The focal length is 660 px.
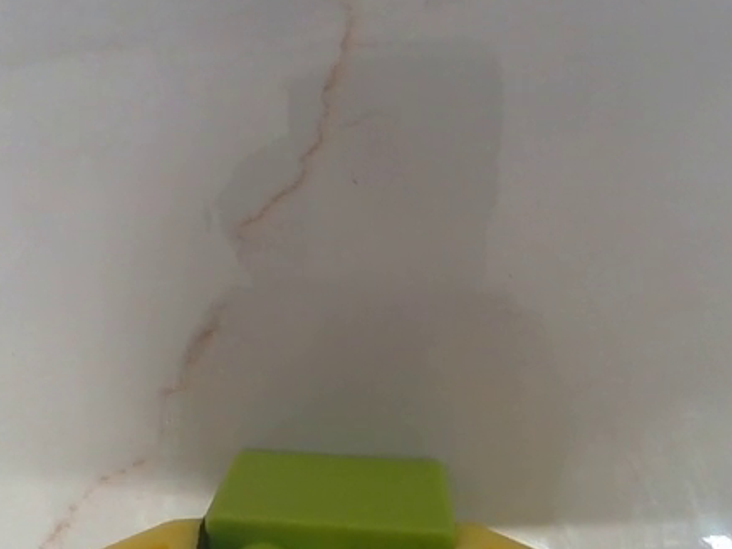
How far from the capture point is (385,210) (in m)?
0.091

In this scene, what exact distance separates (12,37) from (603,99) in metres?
0.078

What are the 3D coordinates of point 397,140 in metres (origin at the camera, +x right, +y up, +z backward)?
(0.004, 0.018, -0.089)

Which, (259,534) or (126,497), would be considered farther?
(126,497)

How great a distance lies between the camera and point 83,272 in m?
0.094

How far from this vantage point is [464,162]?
0.090 metres

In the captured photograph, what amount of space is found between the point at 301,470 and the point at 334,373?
0.048 ft

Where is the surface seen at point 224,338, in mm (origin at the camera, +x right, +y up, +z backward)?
(-21, -9, -95)

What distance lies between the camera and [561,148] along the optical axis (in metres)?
0.089

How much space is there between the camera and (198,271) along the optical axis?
0.093 metres

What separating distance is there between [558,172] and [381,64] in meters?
0.027

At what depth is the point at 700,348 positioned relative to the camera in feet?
0.308

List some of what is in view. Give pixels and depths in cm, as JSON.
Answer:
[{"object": "square lime-green brick", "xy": [329, 506], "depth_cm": 8.4}]

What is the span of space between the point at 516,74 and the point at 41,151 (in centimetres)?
6.5

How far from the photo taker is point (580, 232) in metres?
0.091

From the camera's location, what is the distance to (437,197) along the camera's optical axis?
0.297ft
